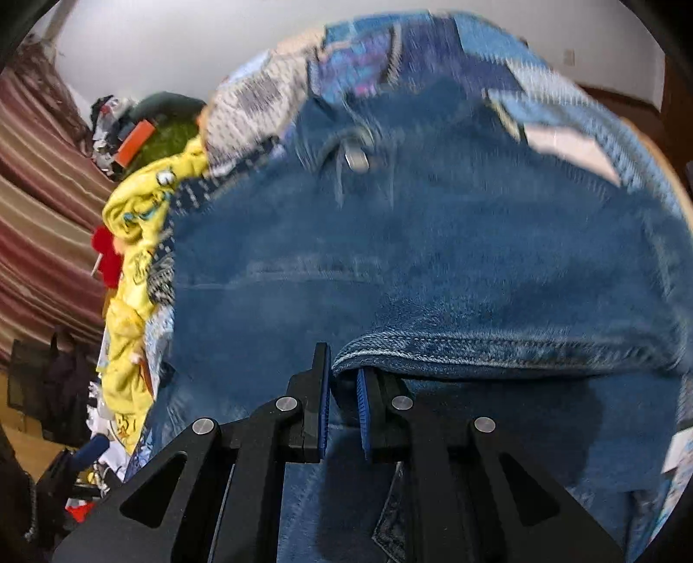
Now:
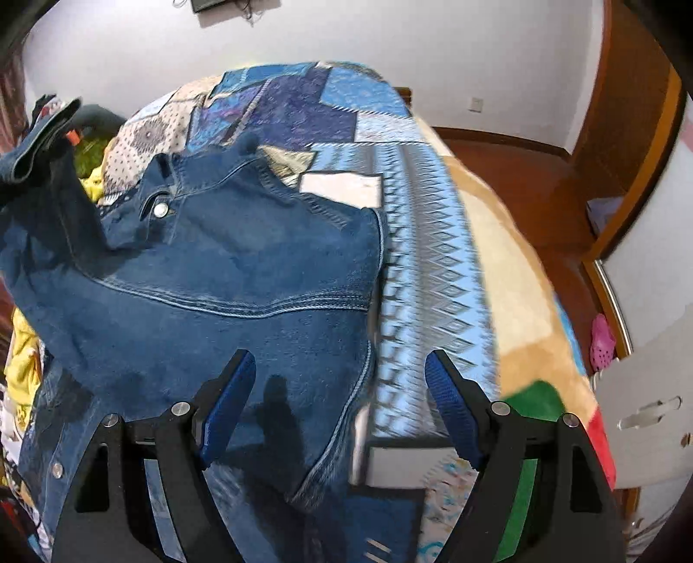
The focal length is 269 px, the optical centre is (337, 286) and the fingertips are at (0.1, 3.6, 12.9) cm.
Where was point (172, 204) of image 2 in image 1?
[375, 153]
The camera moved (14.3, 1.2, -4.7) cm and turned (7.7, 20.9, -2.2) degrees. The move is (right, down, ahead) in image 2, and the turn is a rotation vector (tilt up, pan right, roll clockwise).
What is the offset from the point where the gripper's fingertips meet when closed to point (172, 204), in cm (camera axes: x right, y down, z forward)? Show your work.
In image 1: (375, 153)
Lens distortion: too large to triangulate
Depth by eye ≈ 25.2 cm
Right of the camera ≈ -18.7 cm
Down from the camera ≈ -9.3 cm
Offset = (right, down, depth) − fingertips = (-18.7, -9.3, 25.2) − (0.1, 3.6, 12.9) = (-18.8, -12.9, 12.3) cm
Between the fingers? no
